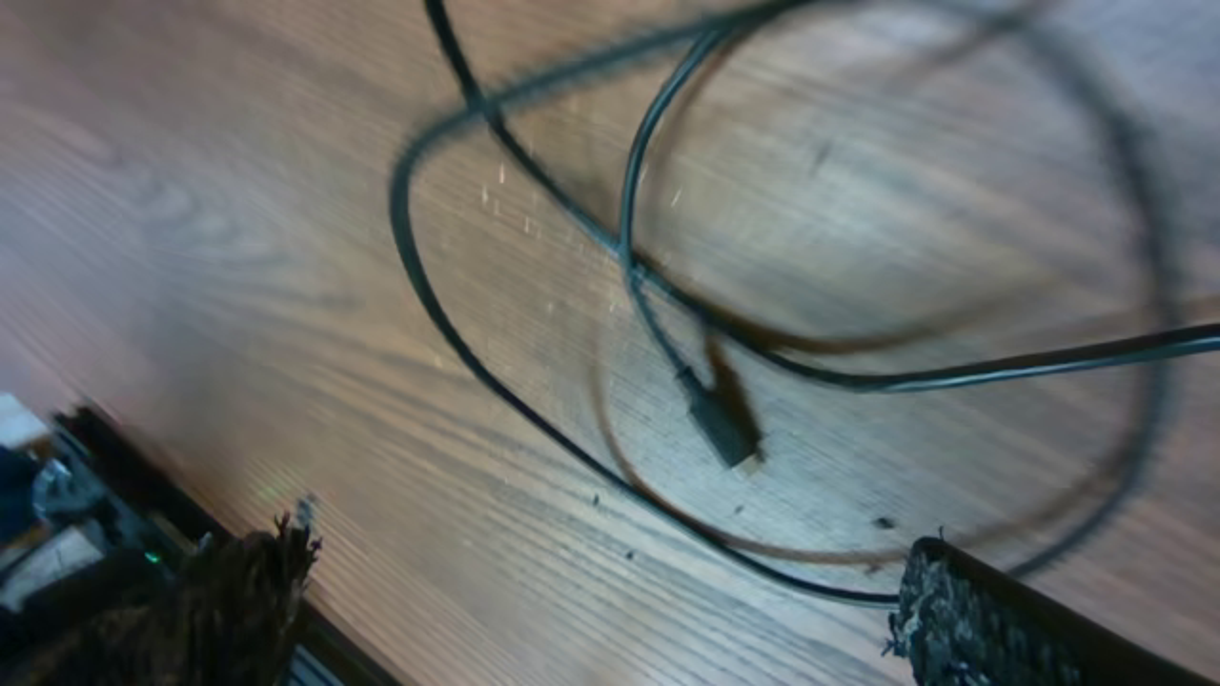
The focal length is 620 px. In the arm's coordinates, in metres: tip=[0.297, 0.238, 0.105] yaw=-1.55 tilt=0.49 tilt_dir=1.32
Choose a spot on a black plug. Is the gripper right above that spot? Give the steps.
Black plug: at (727, 435)
Going straight down, the gripper lands at: (770, 360)
Error right in the image ≈ -0.012 m
Error up in the image ≈ -0.027 m
Image right, in the arm's axes = (cos(yaw), sin(yaw)) = (cos(-1.55), sin(-1.55)) = (0.021, -1.000)
Image up, in the arm's axes = (-sin(yaw), cos(yaw)) = (1.000, 0.021)
Move = error right × image right + error up × image up = -0.012 × (0.021, -1.000) + (-0.027) × (1.000, 0.021) = (-0.027, 0.011) m
Goal = tip + move = (0.297, 0.238) + (-0.027, 0.011) = (0.270, 0.249) m
Length of the move = √((-0.027)² + 0.011²) = 0.029 m
Lined up (within 0.02 m)? 0.029 ≥ 0.02, so no
